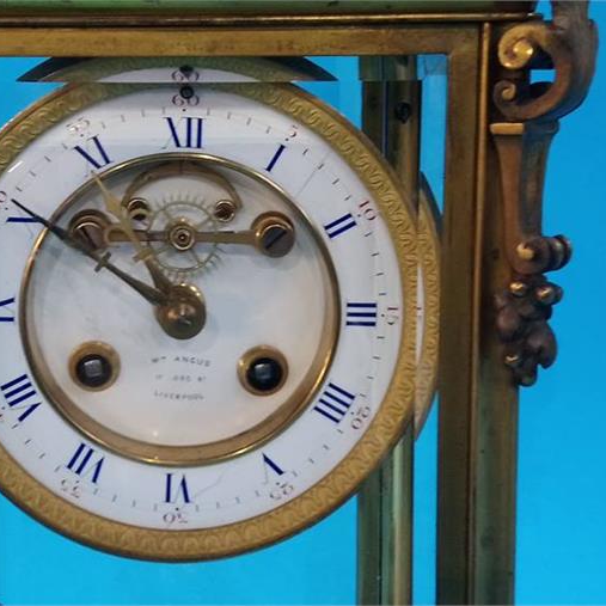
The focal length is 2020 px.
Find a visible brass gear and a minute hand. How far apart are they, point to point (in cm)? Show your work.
Visible brass gear: pixel (183, 237), depth ≈ 48.6 cm
Minute hand: pixel (101, 259), depth ≈ 48.7 cm
Difference across the image ≈ 2.1 cm
Depth difference = 48.7 − 48.6 = 0.1 cm
Straight-line distance = √(difference across the image² + depth difference²) = √(2.1² + 0.1²) = 2.1 cm
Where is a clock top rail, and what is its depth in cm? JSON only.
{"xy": [166, 42], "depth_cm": 47.0}
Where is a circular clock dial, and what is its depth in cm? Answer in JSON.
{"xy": [176, 314], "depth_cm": 48.8}
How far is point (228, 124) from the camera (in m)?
0.482
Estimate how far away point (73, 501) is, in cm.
49.3
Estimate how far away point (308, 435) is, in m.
0.493
